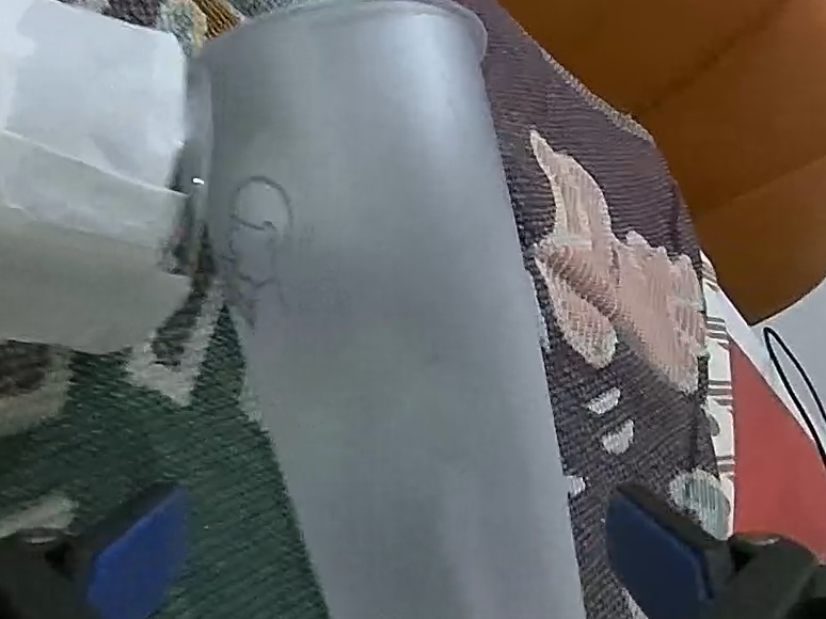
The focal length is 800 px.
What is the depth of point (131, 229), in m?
0.125
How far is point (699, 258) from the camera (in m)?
0.426
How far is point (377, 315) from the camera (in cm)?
16.6
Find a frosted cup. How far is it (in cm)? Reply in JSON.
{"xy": [358, 197], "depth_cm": 16.4}
